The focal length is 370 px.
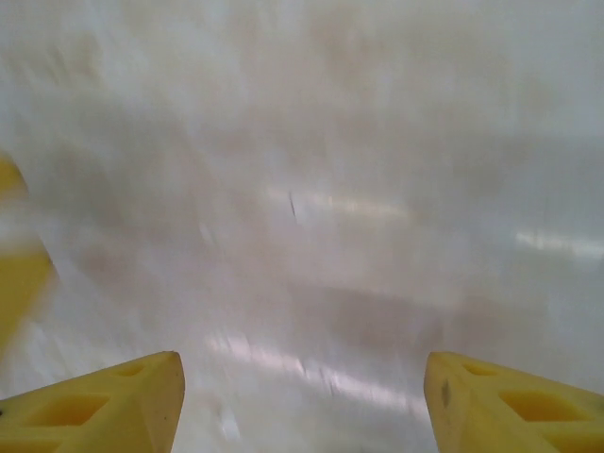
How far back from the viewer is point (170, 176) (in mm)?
190

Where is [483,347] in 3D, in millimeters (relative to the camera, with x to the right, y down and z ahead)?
(70, 45, 143)

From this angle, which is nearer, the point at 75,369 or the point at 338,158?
the point at 338,158

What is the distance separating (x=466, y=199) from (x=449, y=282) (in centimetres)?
3.3

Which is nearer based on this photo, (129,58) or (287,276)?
(287,276)

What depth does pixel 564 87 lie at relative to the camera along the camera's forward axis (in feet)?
0.42

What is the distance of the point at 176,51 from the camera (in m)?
0.18

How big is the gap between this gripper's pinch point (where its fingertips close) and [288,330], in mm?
79

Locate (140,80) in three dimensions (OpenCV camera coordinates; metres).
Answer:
(-0.085, -0.079, 0.193)

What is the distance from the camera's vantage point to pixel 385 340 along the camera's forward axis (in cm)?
15.6

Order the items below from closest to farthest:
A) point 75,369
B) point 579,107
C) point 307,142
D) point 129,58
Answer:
1. point 579,107
2. point 307,142
3. point 129,58
4. point 75,369

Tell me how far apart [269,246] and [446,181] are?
0.08 m

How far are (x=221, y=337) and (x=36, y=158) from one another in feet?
0.53

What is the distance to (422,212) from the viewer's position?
148 mm

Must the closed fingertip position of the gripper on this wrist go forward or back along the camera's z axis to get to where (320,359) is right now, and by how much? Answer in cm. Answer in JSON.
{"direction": "forward", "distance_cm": 7.3}

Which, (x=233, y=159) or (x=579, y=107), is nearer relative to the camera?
(x=579, y=107)

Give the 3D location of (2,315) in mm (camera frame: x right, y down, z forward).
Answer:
(-92, 26, 113)

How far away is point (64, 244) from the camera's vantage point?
0.721ft

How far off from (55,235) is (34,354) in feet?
0.26

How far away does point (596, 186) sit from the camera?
127 mm

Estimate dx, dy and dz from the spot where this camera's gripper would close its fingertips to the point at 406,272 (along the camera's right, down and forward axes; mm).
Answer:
(42, -18, 58)

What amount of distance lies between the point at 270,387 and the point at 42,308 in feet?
0.52

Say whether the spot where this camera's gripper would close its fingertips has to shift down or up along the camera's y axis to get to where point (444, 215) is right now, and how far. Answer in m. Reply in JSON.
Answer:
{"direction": "up", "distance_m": 0.041}

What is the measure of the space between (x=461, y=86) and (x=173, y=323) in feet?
0.57

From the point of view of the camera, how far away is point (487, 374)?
7.7 cm

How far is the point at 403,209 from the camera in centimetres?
15.0

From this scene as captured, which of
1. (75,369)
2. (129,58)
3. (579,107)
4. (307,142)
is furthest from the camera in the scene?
(75,369)
